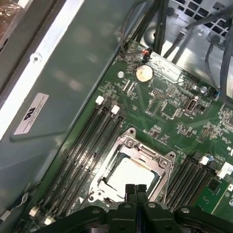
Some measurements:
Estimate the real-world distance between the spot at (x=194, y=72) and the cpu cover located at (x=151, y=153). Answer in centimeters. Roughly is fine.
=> ~12 centimeters.
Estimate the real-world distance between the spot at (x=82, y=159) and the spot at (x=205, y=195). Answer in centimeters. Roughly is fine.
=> ~15 centimeters.
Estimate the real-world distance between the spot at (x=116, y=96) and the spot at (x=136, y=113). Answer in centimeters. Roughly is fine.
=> ~3 centimeters.
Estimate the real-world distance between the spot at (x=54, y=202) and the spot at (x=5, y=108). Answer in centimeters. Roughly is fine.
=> ~18 centimeters.
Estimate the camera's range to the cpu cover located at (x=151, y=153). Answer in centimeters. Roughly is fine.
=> ~22 centimeters.
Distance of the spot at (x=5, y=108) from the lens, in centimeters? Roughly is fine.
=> ~8 centimeters.
